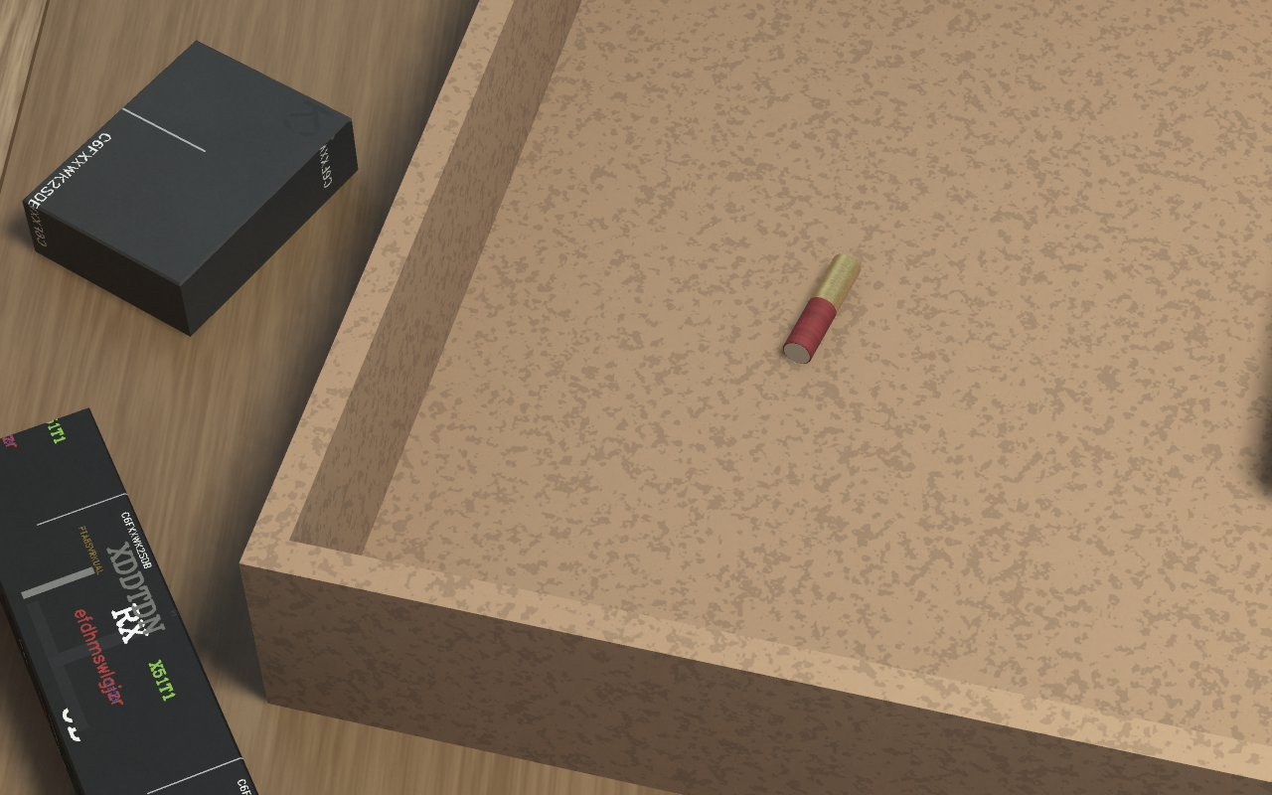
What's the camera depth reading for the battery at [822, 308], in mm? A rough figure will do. 1035
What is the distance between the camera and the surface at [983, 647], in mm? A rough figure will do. 959
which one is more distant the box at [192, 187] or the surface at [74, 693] box at [192, 187]
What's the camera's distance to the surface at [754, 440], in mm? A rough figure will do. 1013
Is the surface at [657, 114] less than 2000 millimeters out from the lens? Yes
